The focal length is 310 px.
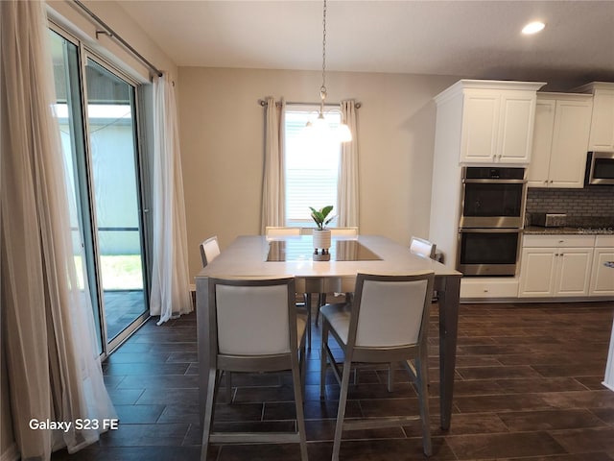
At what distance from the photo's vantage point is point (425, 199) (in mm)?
4090

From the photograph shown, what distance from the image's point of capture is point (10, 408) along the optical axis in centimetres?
146

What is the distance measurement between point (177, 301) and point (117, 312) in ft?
1.72

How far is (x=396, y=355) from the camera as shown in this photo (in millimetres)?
1558

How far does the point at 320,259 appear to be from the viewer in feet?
6.52

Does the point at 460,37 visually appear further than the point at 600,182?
No

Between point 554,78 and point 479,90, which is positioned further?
point 554,78

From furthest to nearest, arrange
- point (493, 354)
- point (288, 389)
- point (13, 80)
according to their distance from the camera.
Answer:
point (493, 354) → point (288, 389) → point (13, 80)

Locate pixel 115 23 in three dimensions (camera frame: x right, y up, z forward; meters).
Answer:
(-1.44, 1.56, 2.36)

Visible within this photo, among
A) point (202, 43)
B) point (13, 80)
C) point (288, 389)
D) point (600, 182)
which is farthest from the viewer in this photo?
point (600, 182)

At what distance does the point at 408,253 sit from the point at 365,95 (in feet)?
8.02

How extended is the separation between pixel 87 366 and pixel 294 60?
132 inches

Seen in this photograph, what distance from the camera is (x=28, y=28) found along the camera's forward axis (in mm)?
1358

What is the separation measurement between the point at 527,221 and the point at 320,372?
3.56 meters

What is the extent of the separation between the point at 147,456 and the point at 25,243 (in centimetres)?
118

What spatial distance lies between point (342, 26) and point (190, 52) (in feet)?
5.37

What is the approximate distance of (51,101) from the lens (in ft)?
4.80

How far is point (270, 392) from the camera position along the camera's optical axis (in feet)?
6.84

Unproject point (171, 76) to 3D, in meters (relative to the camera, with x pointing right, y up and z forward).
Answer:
(-1.43, 1.62, 3.29)

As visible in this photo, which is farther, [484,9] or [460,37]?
[460,37]

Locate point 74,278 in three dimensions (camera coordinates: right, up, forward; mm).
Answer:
(-1165, -238, 1568)

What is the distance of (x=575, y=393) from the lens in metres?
2.10

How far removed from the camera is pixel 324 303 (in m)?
2.79
